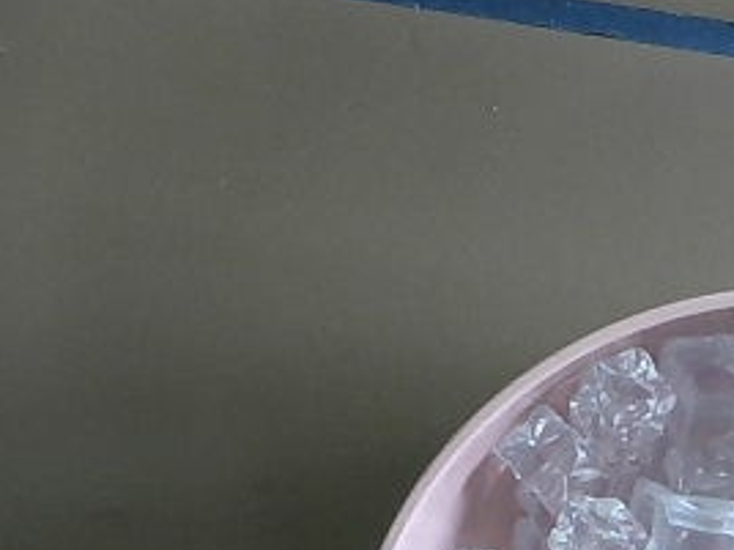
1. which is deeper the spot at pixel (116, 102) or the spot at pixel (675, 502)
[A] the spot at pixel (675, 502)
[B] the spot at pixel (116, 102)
B
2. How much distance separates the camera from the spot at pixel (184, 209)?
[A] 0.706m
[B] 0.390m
B
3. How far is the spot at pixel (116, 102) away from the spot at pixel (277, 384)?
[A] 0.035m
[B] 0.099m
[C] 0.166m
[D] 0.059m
B
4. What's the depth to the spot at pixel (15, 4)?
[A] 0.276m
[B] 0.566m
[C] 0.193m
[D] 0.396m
D
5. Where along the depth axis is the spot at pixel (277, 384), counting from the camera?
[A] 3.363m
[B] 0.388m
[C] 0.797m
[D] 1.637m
B
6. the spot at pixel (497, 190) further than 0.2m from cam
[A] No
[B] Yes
B
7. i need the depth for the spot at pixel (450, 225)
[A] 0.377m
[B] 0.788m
A
